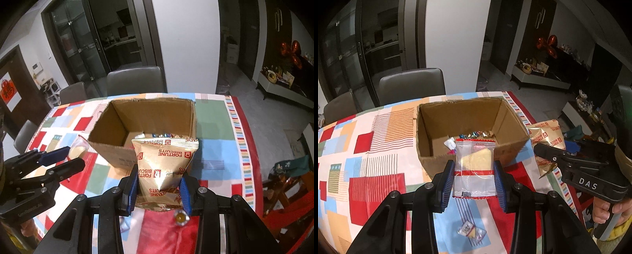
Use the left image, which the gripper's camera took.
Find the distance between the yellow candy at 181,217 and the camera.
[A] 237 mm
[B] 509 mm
[A]
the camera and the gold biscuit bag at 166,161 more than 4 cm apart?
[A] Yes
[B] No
[A]
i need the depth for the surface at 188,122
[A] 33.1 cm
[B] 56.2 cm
[A]
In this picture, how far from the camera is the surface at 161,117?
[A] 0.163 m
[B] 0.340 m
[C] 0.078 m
[B]
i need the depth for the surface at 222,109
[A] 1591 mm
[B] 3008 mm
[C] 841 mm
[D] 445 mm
[D]
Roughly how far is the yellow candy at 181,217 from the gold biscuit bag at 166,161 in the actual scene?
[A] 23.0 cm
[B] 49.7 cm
[A]
